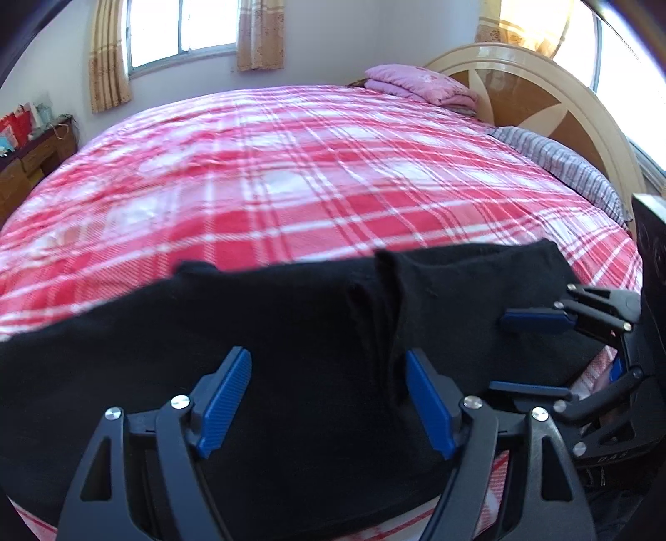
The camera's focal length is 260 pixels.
(1) distance from camera to the surface at (275, 165)? Answer in a sentence.
Solution: Its depth is about 0.291 metres.
(2) Please report the distance between the lens and the surface at (318, 485). Tell me briefly.
Solution: Maybe 0.088 metres.
(3) The surface at (403, 149) is how far from the surface at (442, 136)? Tell me briefly.
Solution: roughly 0.249 metres
(4) Based on this photo, what's the distance between the surface at (340, 85) and the surface at (318, 485)? Tell me briefly.
Solution: approx 2.506 metres
(5) does the surface at (320, 130) sit further than 0.2 metres away from the lens
True or false?
Solution: True
(6) Which one is less deep in the scene, the surface at (442, 136) or the surface at (340, 85)? Answer in a sentence.
Solution: It looks like the surface at (442, 136) is nearer.
